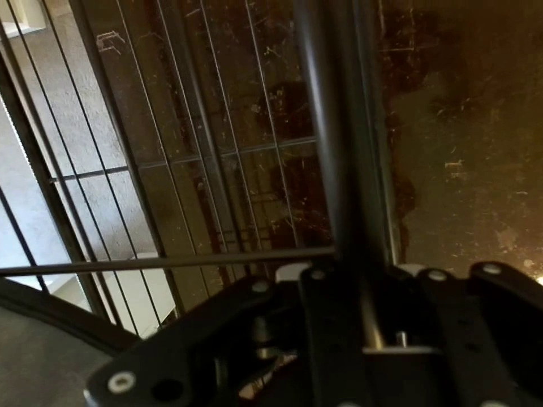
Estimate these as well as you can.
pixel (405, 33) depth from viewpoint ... 39 cm.
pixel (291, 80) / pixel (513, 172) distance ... 23 cm.
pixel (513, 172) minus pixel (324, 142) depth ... 30 cm.
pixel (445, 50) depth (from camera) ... 38 cm.
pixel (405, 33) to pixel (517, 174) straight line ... 17 cm.
